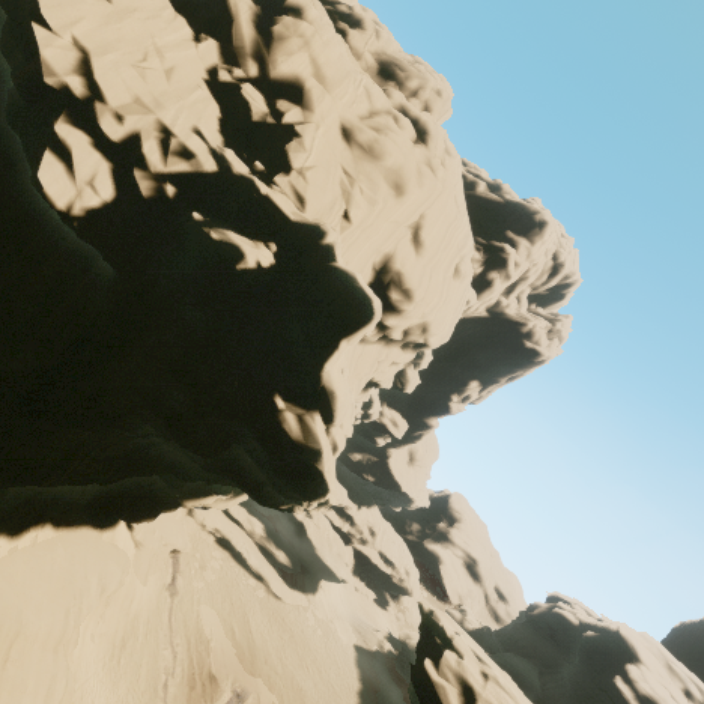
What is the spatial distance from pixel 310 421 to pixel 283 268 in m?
4.79

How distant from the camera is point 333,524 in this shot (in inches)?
2311

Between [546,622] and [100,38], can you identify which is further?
[546,622]

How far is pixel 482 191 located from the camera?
152ft

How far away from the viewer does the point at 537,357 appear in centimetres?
5533

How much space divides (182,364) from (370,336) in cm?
1343

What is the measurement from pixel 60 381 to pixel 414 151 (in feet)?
66.4

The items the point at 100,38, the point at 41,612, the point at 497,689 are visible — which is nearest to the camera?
the point at 100,38

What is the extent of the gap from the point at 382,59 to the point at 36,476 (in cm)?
3343

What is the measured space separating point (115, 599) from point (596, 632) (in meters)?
44.3

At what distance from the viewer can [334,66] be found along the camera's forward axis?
75.8ft

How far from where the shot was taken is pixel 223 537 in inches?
1676

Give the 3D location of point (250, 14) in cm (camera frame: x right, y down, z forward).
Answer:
(-453, -1513, 2101)

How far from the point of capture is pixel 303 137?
18.7 meters

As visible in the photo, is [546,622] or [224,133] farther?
[546,622]

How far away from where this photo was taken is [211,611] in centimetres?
3556

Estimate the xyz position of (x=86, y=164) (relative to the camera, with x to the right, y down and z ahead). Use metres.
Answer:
(-7.24, -5.13, 12.83)

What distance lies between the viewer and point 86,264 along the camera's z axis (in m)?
14.8

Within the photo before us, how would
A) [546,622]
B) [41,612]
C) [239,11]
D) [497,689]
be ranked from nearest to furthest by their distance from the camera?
[497,689], [239,11], [41,612], [546,622]

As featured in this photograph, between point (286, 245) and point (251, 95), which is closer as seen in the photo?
point (286, 245)

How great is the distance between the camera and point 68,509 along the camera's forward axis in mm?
27743

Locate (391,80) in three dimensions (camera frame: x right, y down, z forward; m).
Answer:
(2.81, -19.13, 33.39)

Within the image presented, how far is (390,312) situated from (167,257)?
43.9 ft
